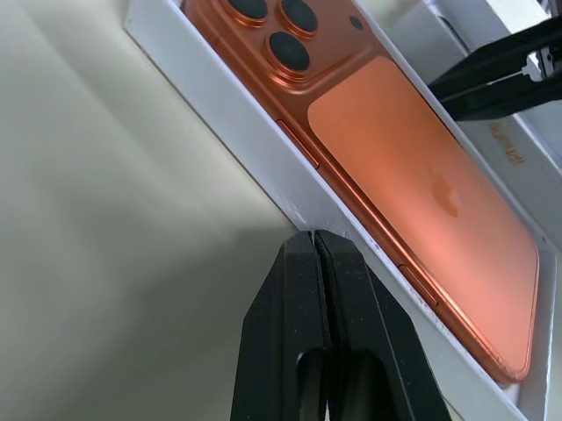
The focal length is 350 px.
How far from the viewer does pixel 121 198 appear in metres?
0.085

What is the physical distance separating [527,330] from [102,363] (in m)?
0.122

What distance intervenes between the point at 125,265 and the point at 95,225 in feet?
0.038

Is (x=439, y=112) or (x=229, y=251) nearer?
(x=229, y=251)

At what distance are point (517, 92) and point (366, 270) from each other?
12.3 cm

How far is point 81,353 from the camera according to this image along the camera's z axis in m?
0.070

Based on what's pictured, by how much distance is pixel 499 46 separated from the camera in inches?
5.61

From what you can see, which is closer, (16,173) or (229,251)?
(16,173)

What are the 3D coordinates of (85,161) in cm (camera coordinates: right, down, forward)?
(-4.8, -1.2, 8.5)

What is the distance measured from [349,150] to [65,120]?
76 millimetres

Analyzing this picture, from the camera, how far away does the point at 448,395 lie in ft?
0.336

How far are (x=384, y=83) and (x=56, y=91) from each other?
0.103m

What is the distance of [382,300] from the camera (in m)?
0.065

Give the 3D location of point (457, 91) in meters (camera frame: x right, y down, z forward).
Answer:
(0.076, -0.053, 0.149)

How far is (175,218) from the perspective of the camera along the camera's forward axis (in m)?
0.092

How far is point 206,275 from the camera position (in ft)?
0.294

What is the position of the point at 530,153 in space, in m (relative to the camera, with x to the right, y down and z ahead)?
(0.132, -0.031, 0.182)

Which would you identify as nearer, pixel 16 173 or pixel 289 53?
pixel 16 173

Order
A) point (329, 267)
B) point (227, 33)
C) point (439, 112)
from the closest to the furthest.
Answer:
point (329, 267)
point (227, 33)
point (439, 112)

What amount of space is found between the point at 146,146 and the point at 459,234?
0.099m

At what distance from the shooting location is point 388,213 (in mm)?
98

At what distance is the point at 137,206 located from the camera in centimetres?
8.7

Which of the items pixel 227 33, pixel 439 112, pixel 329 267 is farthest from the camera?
pixel 439 112
